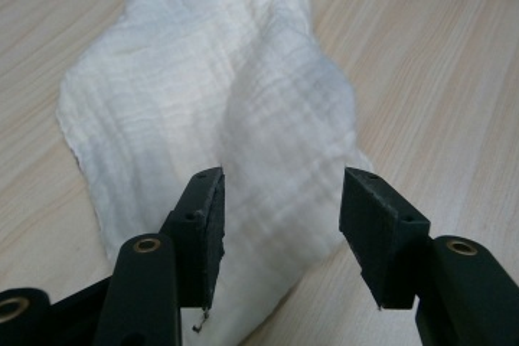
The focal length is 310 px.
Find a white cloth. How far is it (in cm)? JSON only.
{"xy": [203, 88], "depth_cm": 17.6}
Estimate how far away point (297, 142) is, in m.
0.16
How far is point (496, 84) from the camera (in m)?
0.18
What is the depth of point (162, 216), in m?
0.14
